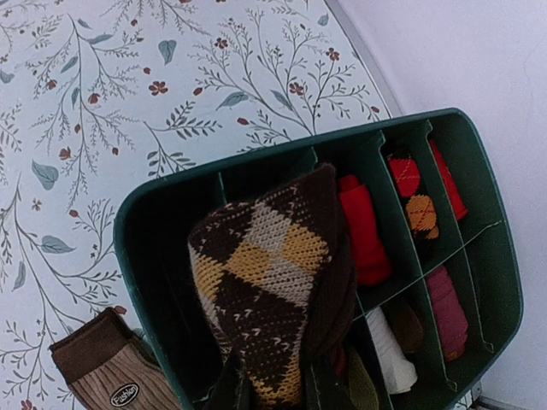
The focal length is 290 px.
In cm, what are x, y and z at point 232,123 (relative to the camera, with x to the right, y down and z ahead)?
(-3.7, -7.0, 24.8)

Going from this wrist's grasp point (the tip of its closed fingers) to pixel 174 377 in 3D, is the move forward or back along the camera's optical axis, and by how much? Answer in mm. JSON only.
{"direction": "forward", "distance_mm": 29}

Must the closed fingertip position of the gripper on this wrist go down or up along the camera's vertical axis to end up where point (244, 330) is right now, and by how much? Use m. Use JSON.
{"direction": "up", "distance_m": 0.017}

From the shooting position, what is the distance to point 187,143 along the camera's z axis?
233 millimetres

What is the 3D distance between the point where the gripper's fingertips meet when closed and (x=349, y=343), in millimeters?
109

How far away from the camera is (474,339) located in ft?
0.70

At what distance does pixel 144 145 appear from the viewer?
22.1 cm

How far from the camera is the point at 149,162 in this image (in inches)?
8.67

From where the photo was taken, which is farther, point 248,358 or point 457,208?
point 457,208

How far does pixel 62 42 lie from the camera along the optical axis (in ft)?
0.69

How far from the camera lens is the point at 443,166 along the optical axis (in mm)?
253

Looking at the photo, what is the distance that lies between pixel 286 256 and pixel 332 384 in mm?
39

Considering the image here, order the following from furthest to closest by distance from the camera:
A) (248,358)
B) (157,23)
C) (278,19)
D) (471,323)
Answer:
(278,19)
(157,23)
(471,323)
(248,358)

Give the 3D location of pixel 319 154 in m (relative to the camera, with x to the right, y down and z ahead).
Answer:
(0.030, -0.033, 0.191)

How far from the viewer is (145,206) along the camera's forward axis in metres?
0.15

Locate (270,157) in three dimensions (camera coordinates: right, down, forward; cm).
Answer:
(-0.2, -2.6, 16.2)

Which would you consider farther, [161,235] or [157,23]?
[157,23]

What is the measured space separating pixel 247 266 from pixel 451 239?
0.21m

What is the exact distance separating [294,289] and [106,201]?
0.19 meters

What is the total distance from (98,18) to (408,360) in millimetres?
452

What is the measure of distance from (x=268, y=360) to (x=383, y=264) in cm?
16.5

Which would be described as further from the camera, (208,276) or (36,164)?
(36,164)

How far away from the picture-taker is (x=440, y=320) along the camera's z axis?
0.684 feet

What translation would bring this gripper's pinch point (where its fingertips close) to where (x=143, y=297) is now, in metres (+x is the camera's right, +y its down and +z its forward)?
(-0.066, -0.006, 0.035)

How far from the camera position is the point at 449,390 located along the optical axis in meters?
0.18

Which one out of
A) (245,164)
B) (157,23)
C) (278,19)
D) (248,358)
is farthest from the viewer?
(278,19)

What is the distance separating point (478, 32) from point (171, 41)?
0.30 m
